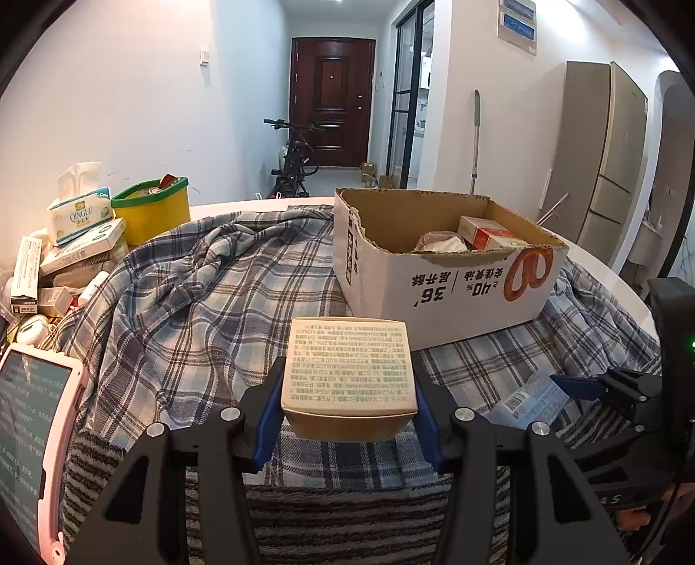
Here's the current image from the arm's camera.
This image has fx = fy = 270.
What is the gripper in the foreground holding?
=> A small cream box
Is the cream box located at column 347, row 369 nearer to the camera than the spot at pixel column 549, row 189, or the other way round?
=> the cream box located at column 347, row 369
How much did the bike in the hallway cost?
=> The photo can't show what the bike cost, so I can't tell.
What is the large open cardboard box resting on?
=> The large open cardboard box is resting on a plaid cloth.
